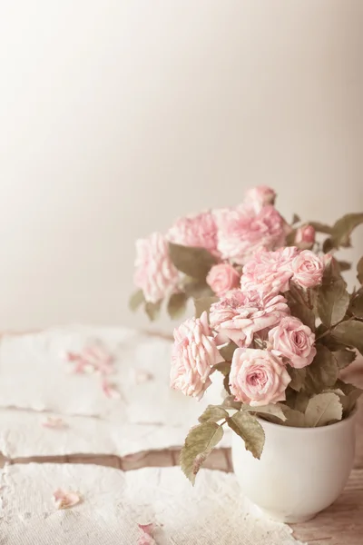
Which of the bouquet of pink roses near 220,250 and the green leaf near 199,447 is at the front, depth-wise?
The green leaf
How wide is the white ceramic vase near 296,469 from the gripper's point of view? A rough figure will do.
99 mm
please estimate depth for the white ceramic vase near 296,469
A rough figure will do.
1016 mm
Need the rose bloom near 193,357's length. A rough figure will do.
65 mm
Say the depth of the rose bloom near 193,357. A rough figure will do.
951 mm
